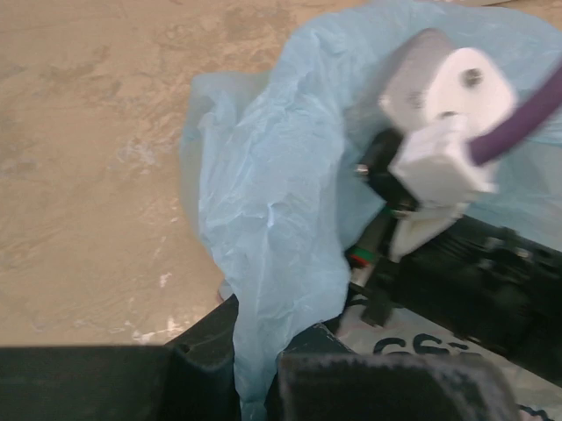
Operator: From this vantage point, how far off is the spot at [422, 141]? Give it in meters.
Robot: 0.113
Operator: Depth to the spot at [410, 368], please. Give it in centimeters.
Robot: 3.3
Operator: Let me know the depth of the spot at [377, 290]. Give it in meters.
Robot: 0.168
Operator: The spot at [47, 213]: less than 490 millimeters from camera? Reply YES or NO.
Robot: YES.
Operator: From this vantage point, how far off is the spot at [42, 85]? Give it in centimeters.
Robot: 36.6
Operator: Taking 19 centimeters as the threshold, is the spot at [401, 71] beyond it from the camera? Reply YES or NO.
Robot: NO.
